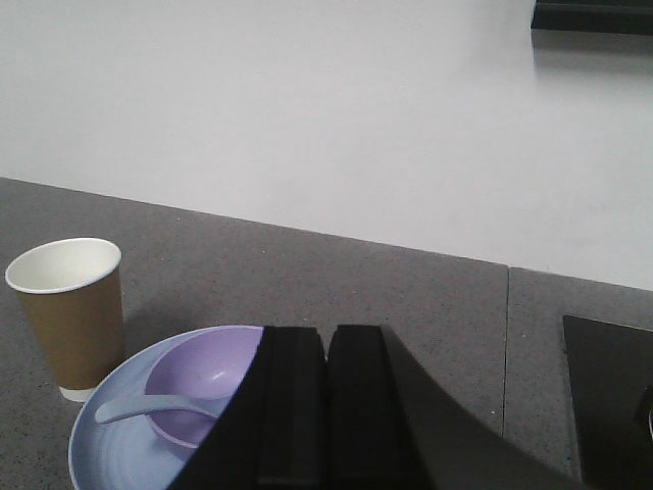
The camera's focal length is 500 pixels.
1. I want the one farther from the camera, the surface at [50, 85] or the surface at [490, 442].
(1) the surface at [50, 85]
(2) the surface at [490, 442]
(1) the surface at [50, 85]
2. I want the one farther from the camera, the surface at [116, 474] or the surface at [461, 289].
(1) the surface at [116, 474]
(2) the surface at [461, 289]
(2) the surface at [461, 289]
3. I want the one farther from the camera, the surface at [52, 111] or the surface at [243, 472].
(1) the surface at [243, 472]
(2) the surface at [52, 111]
(2) the surface at [52, 111]
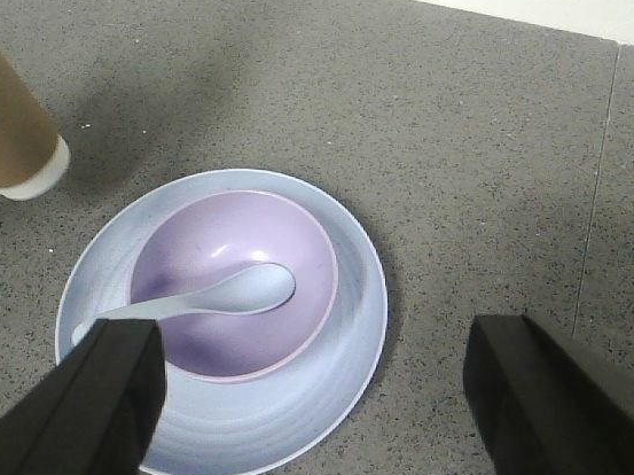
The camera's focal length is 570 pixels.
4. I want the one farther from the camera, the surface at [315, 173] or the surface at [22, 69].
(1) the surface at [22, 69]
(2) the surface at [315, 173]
(1) the surface at [22, 69]
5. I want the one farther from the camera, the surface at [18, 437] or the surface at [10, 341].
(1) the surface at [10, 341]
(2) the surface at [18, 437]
(1) the surface at [10, 341]
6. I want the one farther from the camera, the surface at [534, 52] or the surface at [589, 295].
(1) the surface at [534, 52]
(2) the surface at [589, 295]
(1) the surface at [534, 52]
